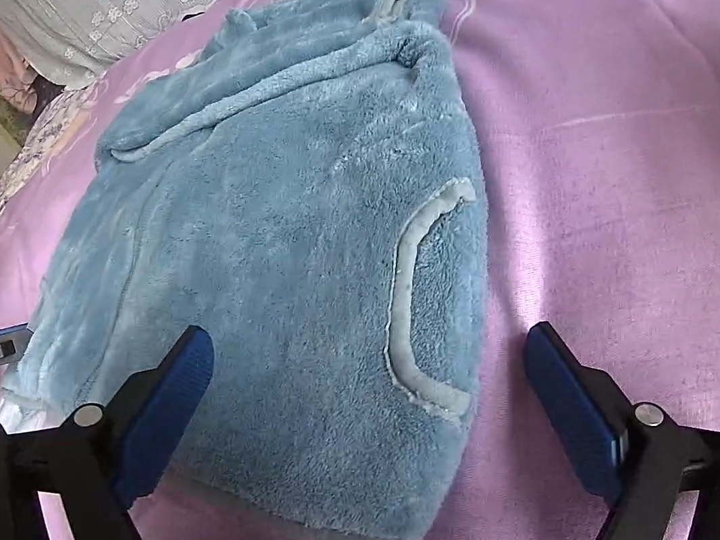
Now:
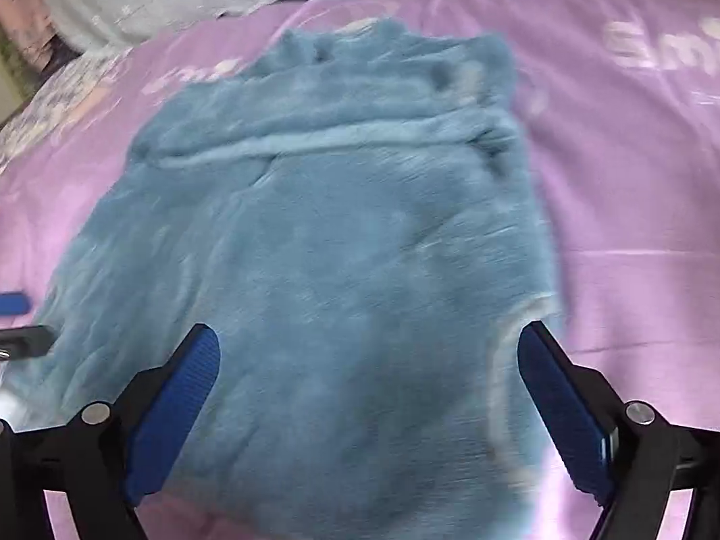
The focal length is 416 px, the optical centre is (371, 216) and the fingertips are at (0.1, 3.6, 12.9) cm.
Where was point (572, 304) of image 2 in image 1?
[495, 190]
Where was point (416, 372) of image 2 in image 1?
[327, 288]
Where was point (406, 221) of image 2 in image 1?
[324, 145]
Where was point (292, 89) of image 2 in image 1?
[232, 59]
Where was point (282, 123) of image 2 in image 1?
[217, 88]
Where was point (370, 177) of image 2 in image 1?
[293, 115]
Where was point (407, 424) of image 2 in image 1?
[317, 345]
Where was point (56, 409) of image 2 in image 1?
[35, 397]
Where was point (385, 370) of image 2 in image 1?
[301, 291]
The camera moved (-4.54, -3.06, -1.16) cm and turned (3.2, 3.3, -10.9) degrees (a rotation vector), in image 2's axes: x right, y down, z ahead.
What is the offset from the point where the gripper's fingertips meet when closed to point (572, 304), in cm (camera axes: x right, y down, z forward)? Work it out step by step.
In image 1: (495, 190)
Lens distortion: too large to triangulate
Depth: about 15.6 cm
Right of the camera: about 8.3 cm
Down from the camera: about 3.7 cm
From the fingertips = (right, down, depth) - fingertips = (8.3, 3.7, 15.6) - (0.1, 3.6, 12.9) = (8.2, 0.1, 2.7) cm
Between the fingers? no
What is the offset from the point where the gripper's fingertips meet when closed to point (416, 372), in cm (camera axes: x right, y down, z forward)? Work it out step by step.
In image 1: (327, 288)
Lens distortion: small
Without the rotation = (327, 288) rotated by (-3.2, -3.3, 10.9) degrees = (287, 301)
Parallax in x = 287 - 416 = -129 px
Pixels from centre = 287 - 371 = -84 px
Depth = (focal length * move right - pixels from centre * move ahead) / parallax = (416 * (-4.54) - (-84) * (-1.16)) / (-129) = (-1888.64 - 97.44) / (-129) = -1986.08 / (-129) = 15.4 cm
Right of the camera: about 1.7 cm
Down from the camera: about 6.1 cm
From the fingertips = (right, down, depth) - fingertips = (1.7, 6.1, 15.4) - (0.1, 3.6, 12.9) = (1.6, 2.5, 2.5) cm
Between the fingers? no
